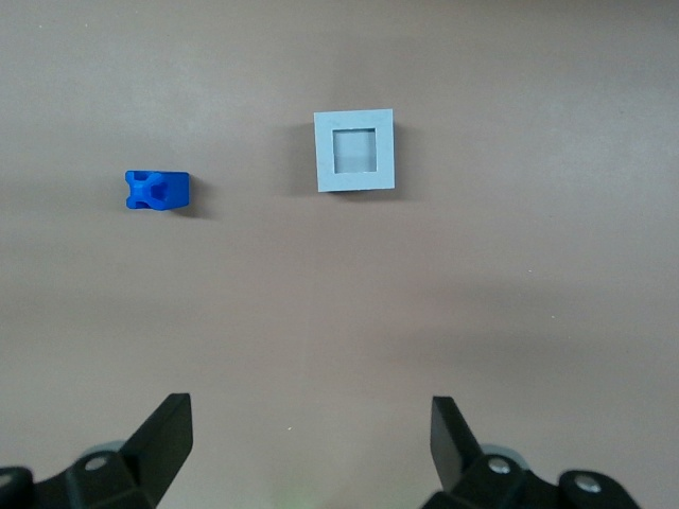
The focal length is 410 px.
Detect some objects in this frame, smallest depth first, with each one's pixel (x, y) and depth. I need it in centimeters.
- blue plastic block: [152, 190], 47.9 cm
- blue plastic block: [354, 150], 48.5 cm

